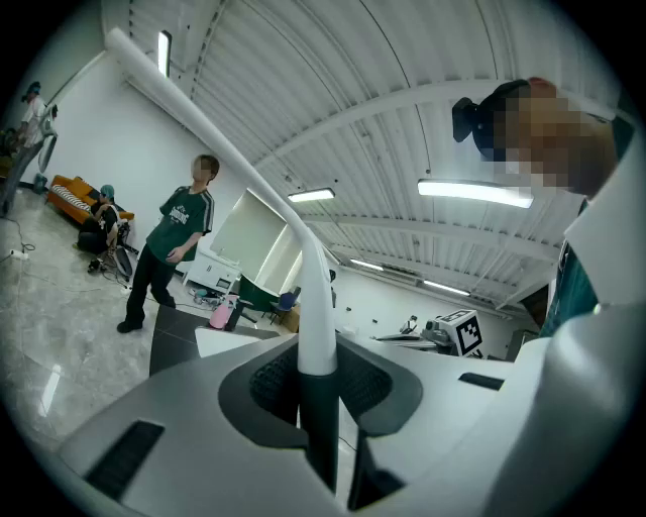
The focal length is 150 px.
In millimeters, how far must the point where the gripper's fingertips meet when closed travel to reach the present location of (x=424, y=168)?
2065

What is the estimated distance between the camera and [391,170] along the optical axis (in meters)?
1.676

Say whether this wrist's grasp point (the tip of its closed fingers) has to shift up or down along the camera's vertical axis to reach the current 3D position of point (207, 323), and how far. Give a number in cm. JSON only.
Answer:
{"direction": "down", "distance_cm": 28.7}

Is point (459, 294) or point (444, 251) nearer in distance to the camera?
point (444, 251)

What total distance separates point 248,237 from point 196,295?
1.918m

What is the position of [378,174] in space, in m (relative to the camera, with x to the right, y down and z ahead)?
(0.768, -1.165, 1.839)

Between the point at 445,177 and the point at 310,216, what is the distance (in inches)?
128.05

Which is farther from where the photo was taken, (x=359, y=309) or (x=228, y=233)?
(x=359, y=309)

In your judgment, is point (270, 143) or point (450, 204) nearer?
point (450, 204)

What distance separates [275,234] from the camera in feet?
13.996

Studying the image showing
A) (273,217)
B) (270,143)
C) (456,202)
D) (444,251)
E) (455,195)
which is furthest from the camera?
(273,217)

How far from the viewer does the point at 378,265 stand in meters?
4.663

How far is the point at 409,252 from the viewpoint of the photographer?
3.399 metres

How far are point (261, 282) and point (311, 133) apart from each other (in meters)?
3.828

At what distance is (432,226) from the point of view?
2.108 meters

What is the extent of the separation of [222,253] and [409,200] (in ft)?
13.017

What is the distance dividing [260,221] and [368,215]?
2735 millimetres

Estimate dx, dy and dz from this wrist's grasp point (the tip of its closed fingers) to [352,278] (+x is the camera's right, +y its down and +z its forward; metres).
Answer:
(1.195, 0.659, 5.643)

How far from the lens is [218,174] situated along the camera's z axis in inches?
106.65

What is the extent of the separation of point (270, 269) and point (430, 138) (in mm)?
4441

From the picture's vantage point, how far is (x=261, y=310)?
3587 mm

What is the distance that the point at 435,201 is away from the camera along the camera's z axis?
5.672 feet

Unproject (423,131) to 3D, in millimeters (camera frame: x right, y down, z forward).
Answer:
(979, -1232, 1036)

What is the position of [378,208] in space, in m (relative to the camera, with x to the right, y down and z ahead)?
(1.004, -0.912, 2.536)

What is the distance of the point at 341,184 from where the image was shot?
239.9 centimetres

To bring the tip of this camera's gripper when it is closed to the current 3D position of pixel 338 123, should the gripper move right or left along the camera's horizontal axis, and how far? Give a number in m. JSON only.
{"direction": "right", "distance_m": 0.169}

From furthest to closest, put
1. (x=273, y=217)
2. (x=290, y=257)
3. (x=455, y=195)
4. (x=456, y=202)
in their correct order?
(x=290, y=257)
(x=273, y=217)
(x=456, y=202)
(x=455, y=195)
